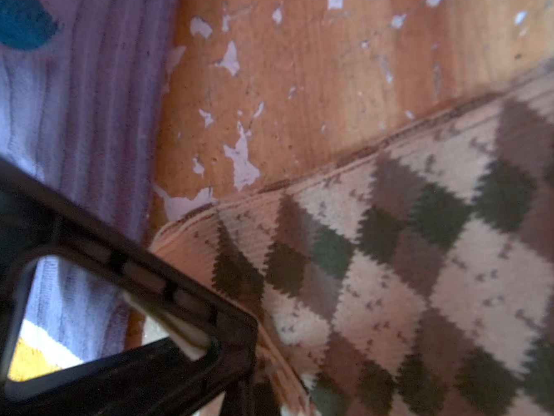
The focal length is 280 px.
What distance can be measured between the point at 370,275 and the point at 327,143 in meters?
0.040

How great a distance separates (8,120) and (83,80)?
3.7 centimetres

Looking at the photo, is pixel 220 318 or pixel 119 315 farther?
pixel 119 315

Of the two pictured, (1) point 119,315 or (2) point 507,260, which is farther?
(1) point 119,315

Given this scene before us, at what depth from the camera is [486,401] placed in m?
0.084

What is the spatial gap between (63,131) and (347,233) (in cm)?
10.7

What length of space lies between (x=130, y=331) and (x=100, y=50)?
0.101 metres

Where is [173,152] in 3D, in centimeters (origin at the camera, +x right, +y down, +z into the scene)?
(-3.9, -1.9, 10.2)

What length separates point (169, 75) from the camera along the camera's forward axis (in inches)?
3.90

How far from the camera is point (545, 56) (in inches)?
3.03

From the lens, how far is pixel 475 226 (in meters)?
0.081

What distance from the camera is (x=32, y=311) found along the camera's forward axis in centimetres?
11.2

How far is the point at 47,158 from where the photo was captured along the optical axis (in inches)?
3.98

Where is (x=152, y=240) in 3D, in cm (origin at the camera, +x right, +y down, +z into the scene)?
(-4.9, 1.2, 10.5)

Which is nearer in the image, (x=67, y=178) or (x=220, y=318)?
(x=220, y=318)

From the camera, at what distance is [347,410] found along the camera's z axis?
3.63 inches

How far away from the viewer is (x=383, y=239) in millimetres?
86

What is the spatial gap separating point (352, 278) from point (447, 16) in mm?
72

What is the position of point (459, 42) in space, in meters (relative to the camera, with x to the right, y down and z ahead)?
(0.048, -0.041, 0.080)

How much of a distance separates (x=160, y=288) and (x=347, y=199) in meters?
0.058

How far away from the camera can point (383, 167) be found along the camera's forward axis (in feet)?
0.277
